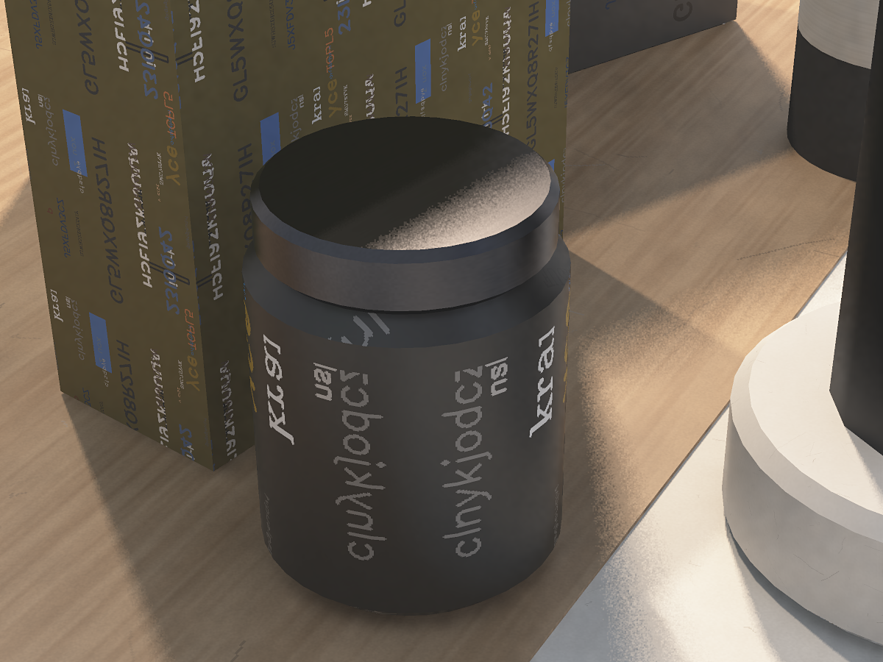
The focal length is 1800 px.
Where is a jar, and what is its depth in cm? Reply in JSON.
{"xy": [408, 361], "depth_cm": 36.5}
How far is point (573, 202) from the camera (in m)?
0.578
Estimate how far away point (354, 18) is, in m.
0.439
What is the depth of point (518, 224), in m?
0.366
